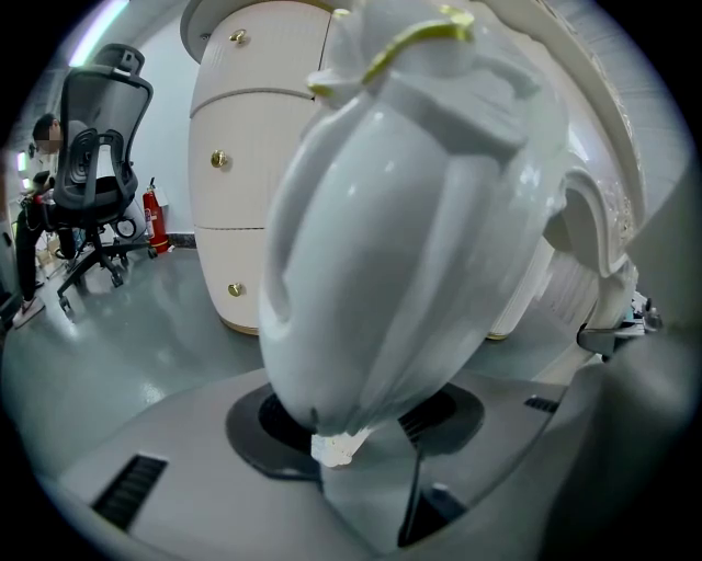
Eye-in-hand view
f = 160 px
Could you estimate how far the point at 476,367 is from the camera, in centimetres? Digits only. 31.9
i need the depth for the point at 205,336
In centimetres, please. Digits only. 31.1
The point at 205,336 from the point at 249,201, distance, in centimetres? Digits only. 34.2
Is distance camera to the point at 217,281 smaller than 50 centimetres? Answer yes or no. yes
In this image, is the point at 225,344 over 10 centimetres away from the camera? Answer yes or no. yes
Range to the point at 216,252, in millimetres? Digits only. 268
